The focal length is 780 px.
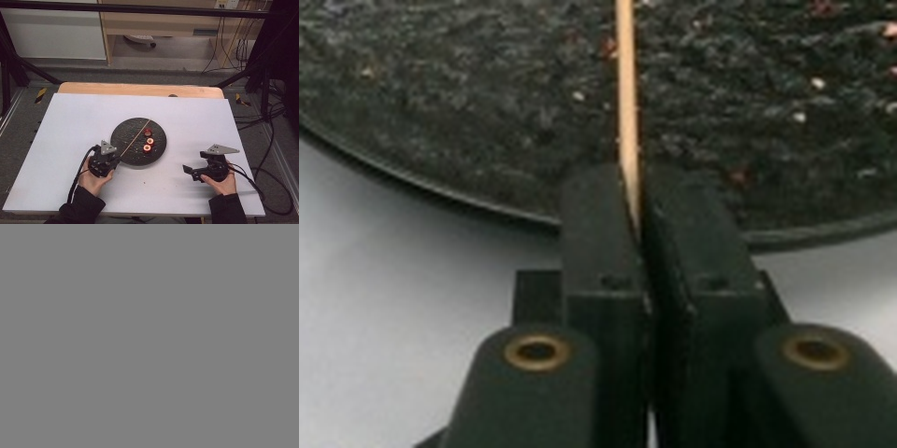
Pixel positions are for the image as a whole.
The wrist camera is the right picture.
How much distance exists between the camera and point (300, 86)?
0.384 ft

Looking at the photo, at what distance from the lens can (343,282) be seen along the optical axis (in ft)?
0.421

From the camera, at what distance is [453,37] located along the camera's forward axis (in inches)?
5.27

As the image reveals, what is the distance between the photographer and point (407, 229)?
13.3 centimetres

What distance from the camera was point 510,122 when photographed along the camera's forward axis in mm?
124

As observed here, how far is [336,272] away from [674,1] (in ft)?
0.258

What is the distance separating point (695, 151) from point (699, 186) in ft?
0.096

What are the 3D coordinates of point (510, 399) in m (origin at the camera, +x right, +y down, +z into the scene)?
(-0.007, 0.015, 0.065)

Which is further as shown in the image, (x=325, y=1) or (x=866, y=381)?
(x=325, y=1)

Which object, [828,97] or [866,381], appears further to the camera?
[828,97]

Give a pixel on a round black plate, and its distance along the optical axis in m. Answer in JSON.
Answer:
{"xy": [336, 58], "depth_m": 0.123}

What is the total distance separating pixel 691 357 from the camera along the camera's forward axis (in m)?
0.076

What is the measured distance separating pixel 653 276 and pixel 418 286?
0.180 ft

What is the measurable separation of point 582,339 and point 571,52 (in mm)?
76

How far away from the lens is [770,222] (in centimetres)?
11.5

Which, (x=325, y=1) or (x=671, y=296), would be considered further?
(x=325, y=1)

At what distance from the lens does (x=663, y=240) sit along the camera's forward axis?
86 mm

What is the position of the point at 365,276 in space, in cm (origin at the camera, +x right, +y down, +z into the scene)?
(-3.9, 0.9, 12.9)
